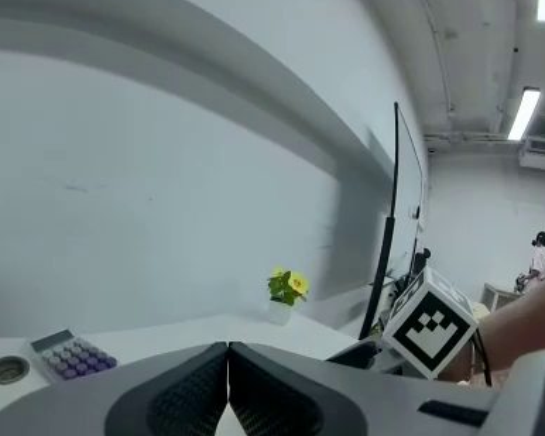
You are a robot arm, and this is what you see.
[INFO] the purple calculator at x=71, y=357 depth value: 18 centimetres
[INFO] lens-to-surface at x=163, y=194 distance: 49 centimetres
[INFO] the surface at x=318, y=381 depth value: 7 centimetres
